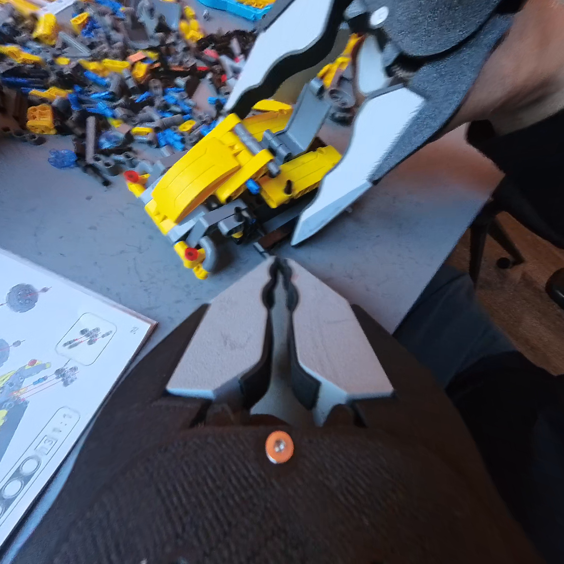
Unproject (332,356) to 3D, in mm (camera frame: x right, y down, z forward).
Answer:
(16, 23, 74)

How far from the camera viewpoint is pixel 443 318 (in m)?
0.303

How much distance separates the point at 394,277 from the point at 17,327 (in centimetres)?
23.8

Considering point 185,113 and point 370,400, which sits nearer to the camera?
point 370,400

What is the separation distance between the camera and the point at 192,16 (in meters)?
0.262

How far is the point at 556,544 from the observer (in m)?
0.135

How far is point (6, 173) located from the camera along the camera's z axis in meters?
0.153

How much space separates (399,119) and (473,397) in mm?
268

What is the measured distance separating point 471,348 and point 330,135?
0.294 m

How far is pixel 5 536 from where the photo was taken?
92mm

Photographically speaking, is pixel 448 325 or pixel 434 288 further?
pixel 434 288

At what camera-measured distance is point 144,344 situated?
0.441 ft

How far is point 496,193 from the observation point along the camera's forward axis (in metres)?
0.756

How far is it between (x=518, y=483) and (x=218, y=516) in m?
0.235

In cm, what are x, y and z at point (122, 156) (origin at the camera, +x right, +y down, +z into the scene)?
(-11.4, -9.0, 16.9)

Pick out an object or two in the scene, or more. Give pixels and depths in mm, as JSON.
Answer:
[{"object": "open instruction booklet", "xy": [45, 366], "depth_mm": 119}, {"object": "model", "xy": [213, 174], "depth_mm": 133}]

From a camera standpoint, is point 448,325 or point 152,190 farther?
point 448,325

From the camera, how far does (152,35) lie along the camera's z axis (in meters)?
0.233
